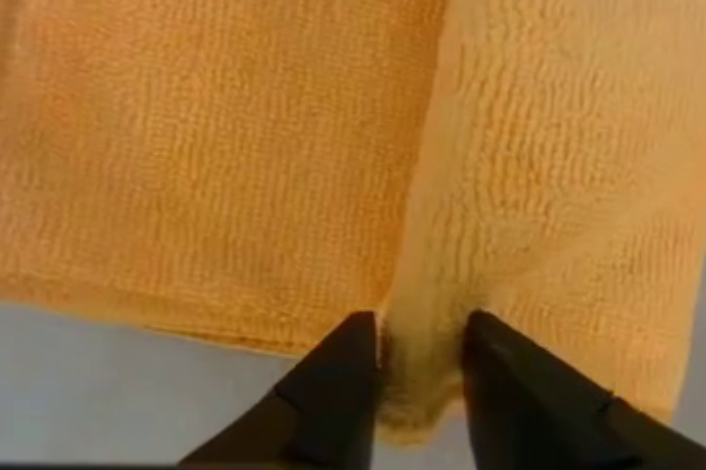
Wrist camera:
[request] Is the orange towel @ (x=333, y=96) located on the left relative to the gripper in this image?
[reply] yes
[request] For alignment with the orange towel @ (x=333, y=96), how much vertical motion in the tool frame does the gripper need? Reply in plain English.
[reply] Roughly 0.04 metres up.
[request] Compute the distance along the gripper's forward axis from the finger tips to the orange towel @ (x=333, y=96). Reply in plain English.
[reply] Still 0.04 metres.
